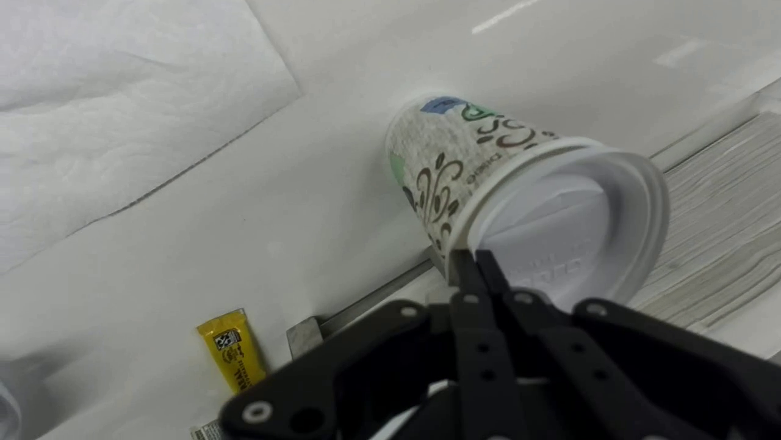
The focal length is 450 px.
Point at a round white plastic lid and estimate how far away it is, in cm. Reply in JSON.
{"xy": [549, 235], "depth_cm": 18.2}
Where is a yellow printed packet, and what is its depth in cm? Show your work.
Pixel: (231, 352)
Edge pixels: (215, 361), (253, 340)
Size in pixels = sqrt((253 - 215)^2 + (361 - 340)^2) = 43 px
Actual size: about 2.8 cm
Depth = focal length * actual size / size in pixels = 450 * 2.8 / 43 = 29.3 cm
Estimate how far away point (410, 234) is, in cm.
31.3
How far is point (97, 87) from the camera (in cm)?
20.0
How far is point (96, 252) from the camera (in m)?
0.240
